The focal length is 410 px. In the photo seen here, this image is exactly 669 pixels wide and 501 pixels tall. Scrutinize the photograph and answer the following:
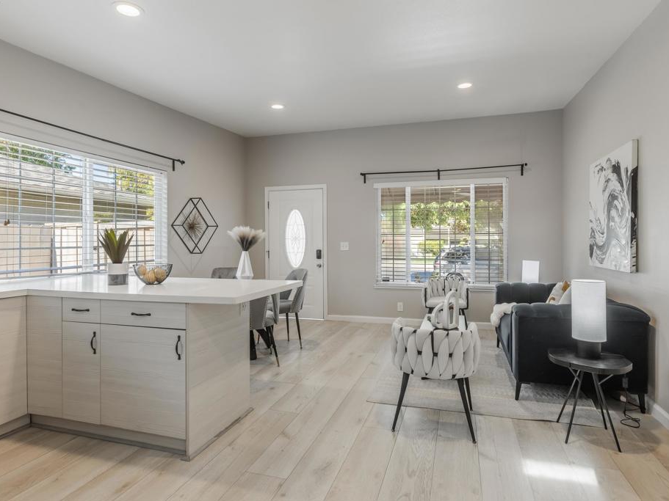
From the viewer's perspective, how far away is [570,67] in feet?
12.6

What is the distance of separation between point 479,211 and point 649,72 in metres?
2.69

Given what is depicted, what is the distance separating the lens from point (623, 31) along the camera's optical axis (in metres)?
3.15

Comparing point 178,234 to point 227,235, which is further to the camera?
point 227,235

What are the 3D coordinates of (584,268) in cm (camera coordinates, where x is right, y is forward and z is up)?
(257, 423, -19)

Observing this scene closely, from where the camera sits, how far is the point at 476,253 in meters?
5.48

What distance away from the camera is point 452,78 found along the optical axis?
4069 mm

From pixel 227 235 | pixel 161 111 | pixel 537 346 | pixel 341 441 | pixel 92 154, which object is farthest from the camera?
pixel 227 235

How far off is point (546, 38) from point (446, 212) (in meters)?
2.62

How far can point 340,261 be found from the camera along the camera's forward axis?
6070 millimetres

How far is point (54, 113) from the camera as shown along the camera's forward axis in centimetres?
363

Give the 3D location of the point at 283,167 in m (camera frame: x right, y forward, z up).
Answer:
(-0.78, 6.33, 1.27)

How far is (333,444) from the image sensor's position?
7.91ft

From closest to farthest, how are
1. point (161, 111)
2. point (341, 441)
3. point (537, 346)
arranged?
point (341, 441) < point (537, 346) < point (161, 111)

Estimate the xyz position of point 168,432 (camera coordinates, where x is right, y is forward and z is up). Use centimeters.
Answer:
(-91, 228, -100)

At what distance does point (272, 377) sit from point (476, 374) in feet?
5.88

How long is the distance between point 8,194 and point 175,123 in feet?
7.04

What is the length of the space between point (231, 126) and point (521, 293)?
14.2 ft

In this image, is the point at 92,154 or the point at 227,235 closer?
the point at 92,154

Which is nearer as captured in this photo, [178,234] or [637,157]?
[637,157]

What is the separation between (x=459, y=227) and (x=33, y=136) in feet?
15.5

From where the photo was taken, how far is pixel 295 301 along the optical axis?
4457 mm

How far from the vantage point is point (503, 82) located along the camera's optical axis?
418 centimetres
